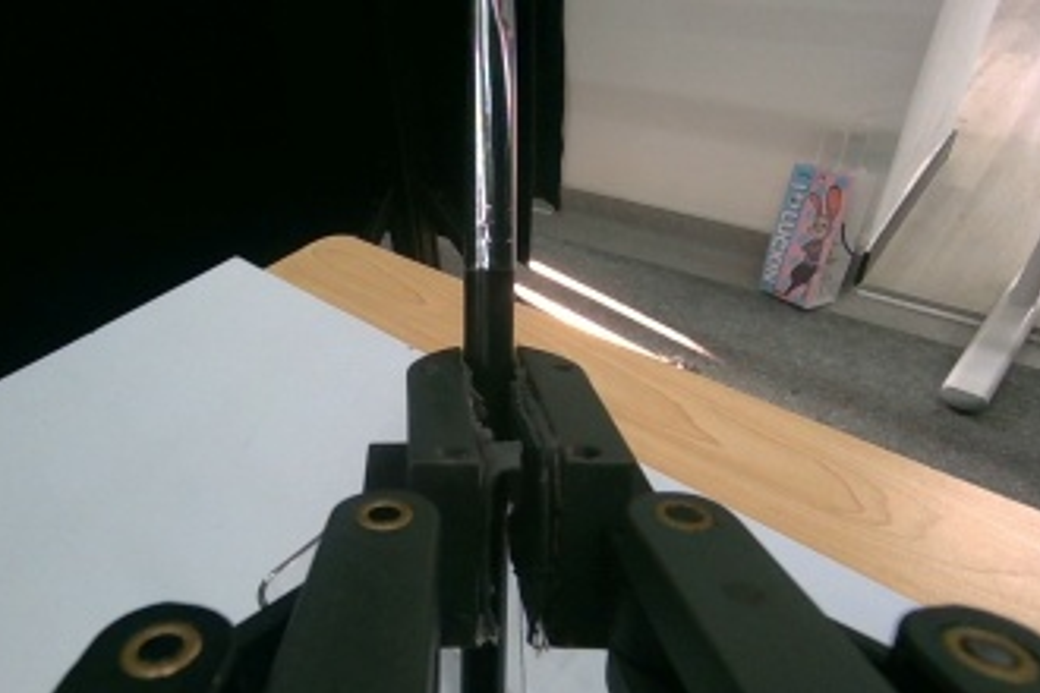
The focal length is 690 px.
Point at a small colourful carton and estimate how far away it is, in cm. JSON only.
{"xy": [811, 234], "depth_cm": 135.9}
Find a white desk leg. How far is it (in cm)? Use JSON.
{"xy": [1016, 297], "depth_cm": 130.9}
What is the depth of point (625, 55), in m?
1.52
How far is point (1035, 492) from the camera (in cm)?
104.7
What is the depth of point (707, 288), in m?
1.54
